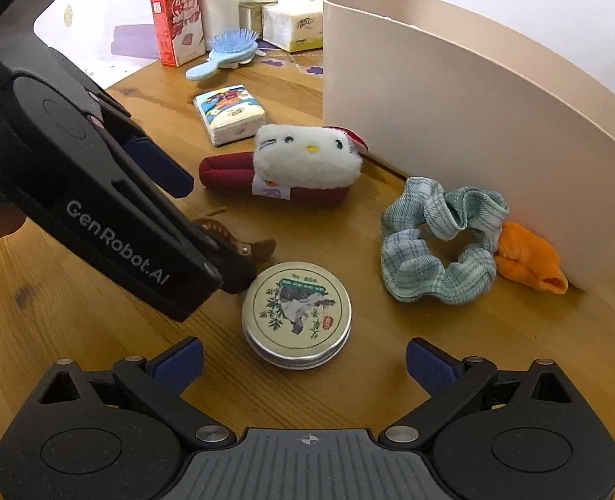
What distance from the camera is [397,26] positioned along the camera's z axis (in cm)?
14.0

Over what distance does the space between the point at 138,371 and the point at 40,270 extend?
187mm

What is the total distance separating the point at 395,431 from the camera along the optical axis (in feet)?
0.19

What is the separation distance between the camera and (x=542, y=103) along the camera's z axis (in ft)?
0.38

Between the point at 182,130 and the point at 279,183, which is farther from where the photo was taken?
the point at 182,130

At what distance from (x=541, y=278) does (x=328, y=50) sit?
19.7cm

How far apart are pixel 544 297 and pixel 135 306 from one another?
265 millimetres

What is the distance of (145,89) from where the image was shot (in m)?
0.33

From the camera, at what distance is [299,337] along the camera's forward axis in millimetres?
133

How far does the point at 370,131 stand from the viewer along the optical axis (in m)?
0.22

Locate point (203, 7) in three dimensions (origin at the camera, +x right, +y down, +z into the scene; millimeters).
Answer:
(-133, -318, 325)

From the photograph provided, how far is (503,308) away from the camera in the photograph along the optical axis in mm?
176

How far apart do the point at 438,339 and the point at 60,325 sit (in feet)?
0.75

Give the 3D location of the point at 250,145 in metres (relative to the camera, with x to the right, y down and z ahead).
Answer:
(-0.046, -0.085, 0.255)

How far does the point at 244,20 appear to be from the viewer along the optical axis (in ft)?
1.24

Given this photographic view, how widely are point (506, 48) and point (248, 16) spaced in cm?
33.4

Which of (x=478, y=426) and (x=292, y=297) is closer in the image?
(x=478, y=426)

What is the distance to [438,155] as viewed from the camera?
0.19m

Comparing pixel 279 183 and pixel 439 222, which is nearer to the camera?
pixel 439 222

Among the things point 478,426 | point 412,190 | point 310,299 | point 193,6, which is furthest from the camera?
point 193,6

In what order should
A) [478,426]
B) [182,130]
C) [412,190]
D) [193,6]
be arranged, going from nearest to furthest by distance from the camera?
[478,426]
[412,190]
[182,130]
[193,6]

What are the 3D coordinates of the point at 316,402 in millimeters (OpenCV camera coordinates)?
(4, 73, 146)

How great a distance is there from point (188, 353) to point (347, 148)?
5.55 inches
